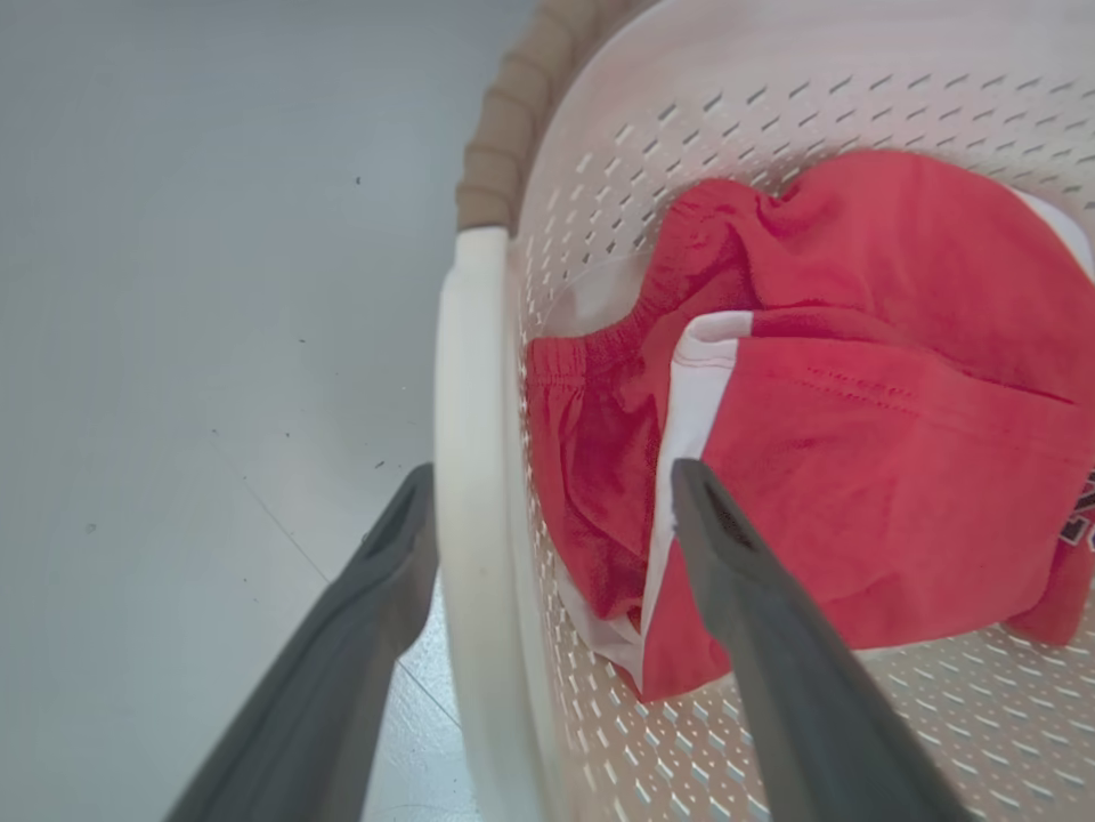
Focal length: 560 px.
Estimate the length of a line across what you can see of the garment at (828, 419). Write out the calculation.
Physical size ~ 14.8 cm
Edge pixels: (781, 199), (877, 647)
Apparent size = sqrt((877 - 781)**2 + (647 - 199)**2) = 458 px
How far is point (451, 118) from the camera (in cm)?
24.0
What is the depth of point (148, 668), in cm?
22.4
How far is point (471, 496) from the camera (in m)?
0.073
